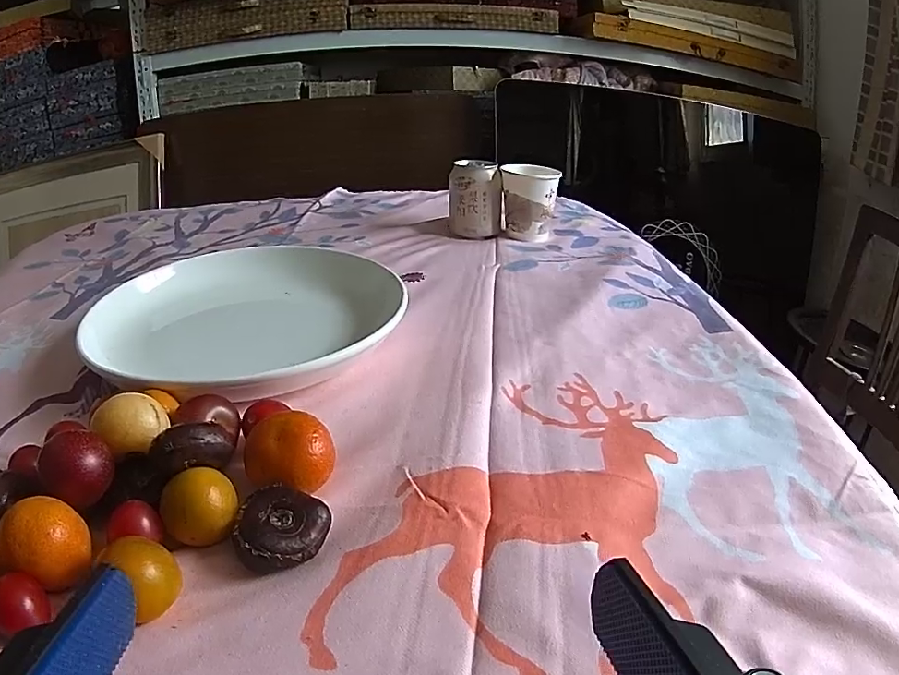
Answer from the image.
Is it untrue that the larger orange @ (41,537) is not right of the dark chestnut-like fruit @ (282,525)?
Answer:
No
If a tool must reach the small orange @ (293,450) from the side facing the paper cup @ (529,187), is that right or left, from the camera's view?
Answer:
Right
Which way would a fan aimed from the larger orange @ (41,537) at the paper cup push the air, right or left as seen by the camera?
Answer:
Right
Ranking the objects by how close they appear to the image's bottom edge, closest first, does the dark chestnut-like fruit @ (282,525) rank above the paper cup?
Answer:
Yes
After turning this image 90 degrees to the right, is the dark chestnut-like fruit @ (282,525) in the top or bottom half?
Answer:
Top
If the robot must leave behind whichever item appears nearer the top of the photo, which of the dark chestnut-like fruit @ (282,525) or the paper cup does it take?
Answer:
The dark chestnut-like fruit
